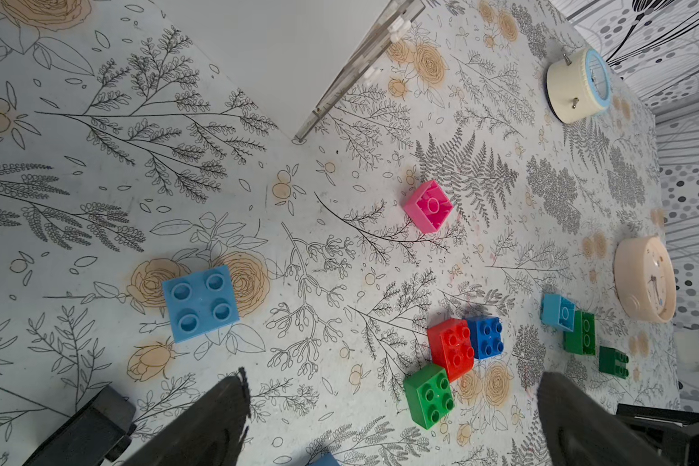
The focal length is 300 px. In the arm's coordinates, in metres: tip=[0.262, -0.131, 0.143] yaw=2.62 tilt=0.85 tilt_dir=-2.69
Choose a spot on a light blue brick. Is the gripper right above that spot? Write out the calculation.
Light blue brick: at (200, 303)
Spot straight below the gripper: (280, 330)
Gap right in the picture ≈ -0.048 m
Gap up in the picture ≈ 0.020 m
Picture right, in the arm's axes = (cos(yaw), sin(yaw)) = (cos(2.62), sin(2.62)) = (-0.867, 0.498)
Picture up, in the arm's axes = (-sin(yaw), cos(yaw)) = (-0.498, -0.867)
Move = gap right · picture right + gap up · picture up = -0.048 · (-0.867, 0.498) + 0.020 · (-0.498, -0.867) = (0.032, -0.041) m
New position = tip + move = (0.262, -0.131) + (0.032, -0.041) = (0.294, -0.172) m
Distance to move = √(0.032² + (-0.041)²) = 0.052 m
Lined up (within 0.02 m)? 0.052 ≥ 0.02, so no
